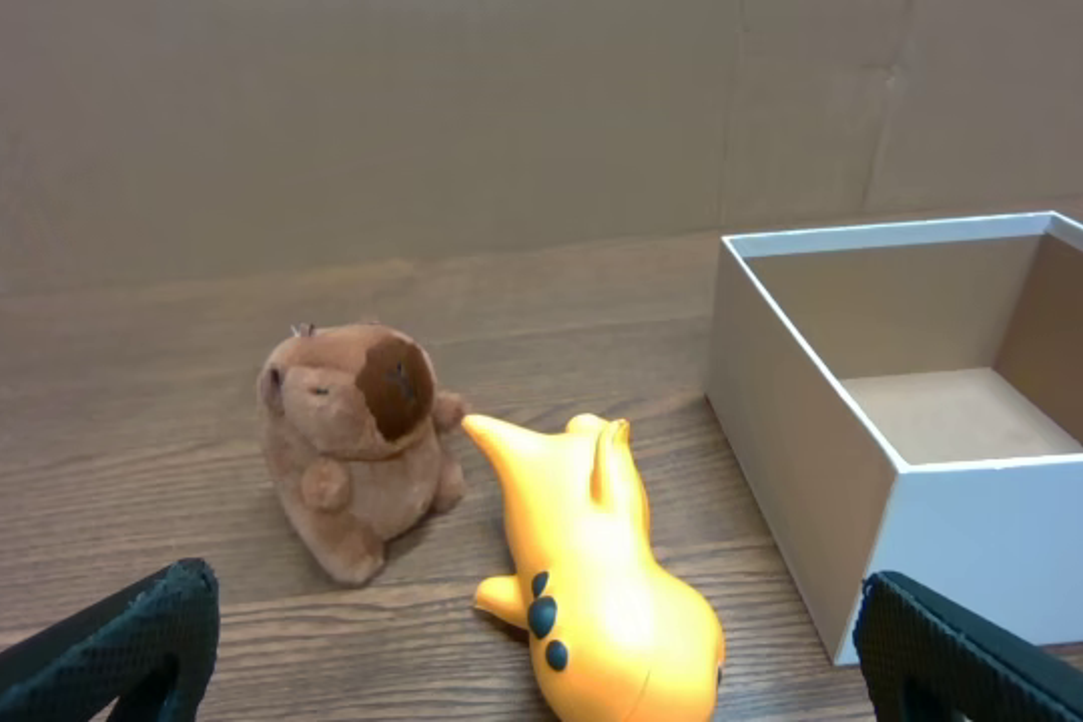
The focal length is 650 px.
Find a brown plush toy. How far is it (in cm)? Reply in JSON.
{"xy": [362, 414], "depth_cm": 25.8}
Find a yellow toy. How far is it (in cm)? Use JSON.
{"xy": [624, 624], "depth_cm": 20.1}
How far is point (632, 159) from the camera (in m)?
0.575
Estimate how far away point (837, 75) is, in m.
0.556
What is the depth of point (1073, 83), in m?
0.584
